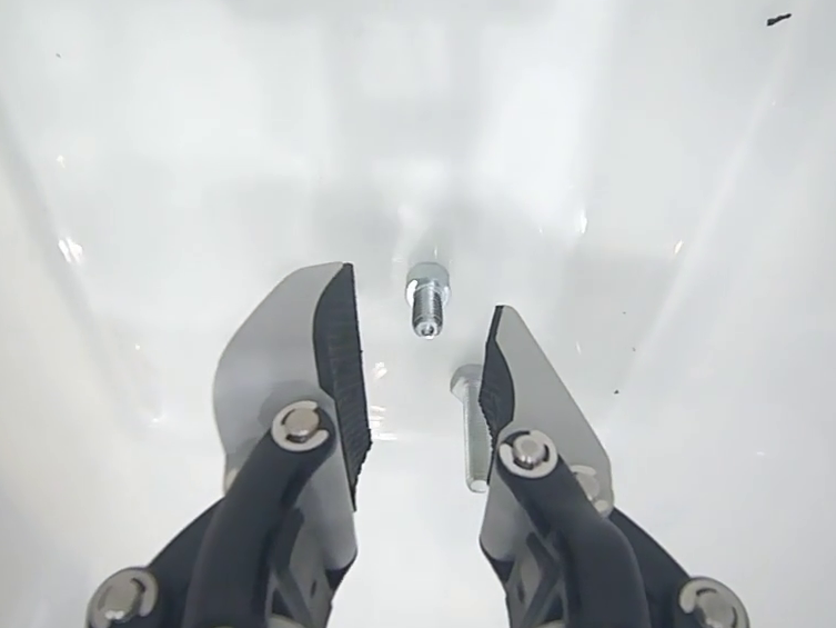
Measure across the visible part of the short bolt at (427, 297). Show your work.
True span ≈ 2.1 cm
Edges: (427, 261), (427, 338)
Span in pixels = 338 - 261 = 77 px
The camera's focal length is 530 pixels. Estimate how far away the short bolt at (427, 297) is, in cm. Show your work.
Distance = focal length · true span / span in pixels = 530 · 2.1 / 77 = 14.5 cm
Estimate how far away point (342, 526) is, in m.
0.089
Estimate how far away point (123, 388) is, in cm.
18.4
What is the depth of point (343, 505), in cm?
8.8
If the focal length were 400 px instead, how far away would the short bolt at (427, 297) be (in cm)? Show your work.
Distance = focal length · true span / span in pixels = 400 · 2.1 / 77 = 10.9 cm
